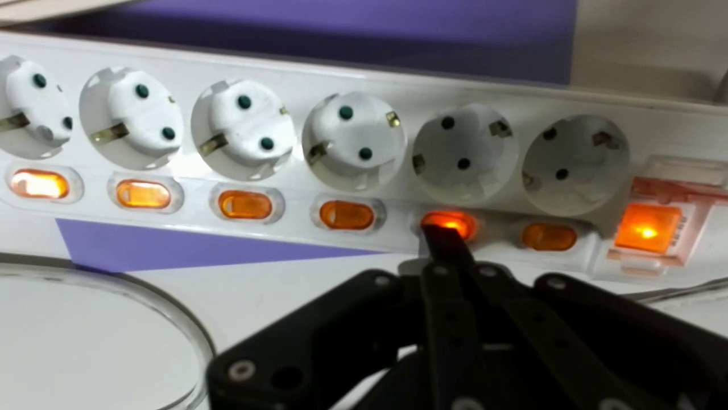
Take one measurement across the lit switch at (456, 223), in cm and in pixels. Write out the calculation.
Physical size: about 2.1 cm
Edges: (428, 213), (476, 230)
Size in the image = sqrt((476 - 428)^2 + (230 - 213)^2) = 51 px
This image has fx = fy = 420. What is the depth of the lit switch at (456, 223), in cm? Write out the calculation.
Distance from the camera = focal length * physical size / size in the image = 420 * 2.1 / 51 = 17.3 cm
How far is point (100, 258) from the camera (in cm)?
22.6
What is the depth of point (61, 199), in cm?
17.4
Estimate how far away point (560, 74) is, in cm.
18.4
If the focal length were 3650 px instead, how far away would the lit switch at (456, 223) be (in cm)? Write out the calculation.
Distance from the camera = focal length * physical size / size in the image = 3650 * 2.1 / 51 = 150.3 cm
